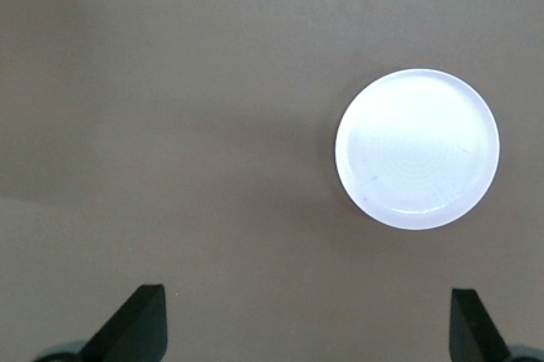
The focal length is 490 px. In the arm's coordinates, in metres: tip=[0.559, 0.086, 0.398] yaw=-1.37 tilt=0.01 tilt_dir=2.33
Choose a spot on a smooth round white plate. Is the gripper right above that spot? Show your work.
Smooth round white plate: at (417, 147)
Where the gripper would land: (335, 132)
Error right in the picture ≈ 0.094 m
Error up in the picture ≈ -0.017 m
Picture right, in the arm's axes = (cos(yaw), sin(yaw)) = (cos(-1.37), sin(-1.37)) = (0.199, -0.980)
Picture up, in the arm's axes = (-sin(yaw), cos(yaw)) = (0.980, 0.199)
Move = error right × picture right + error up × picture up = 0.094 × (0.199, -0.980) + (-0.017) × (0.980, 0.199) = (0.002, -0.096) m
Goal = tip + move = (0.559, 0.086) + (0.002, -0.096) = (0.561, -0.010) m
Length of the move = √(0.002² + (-0.096)²) = 0.096 m
Lined up (within 0.02 m)? 0.096 ≥ 0.02, so no
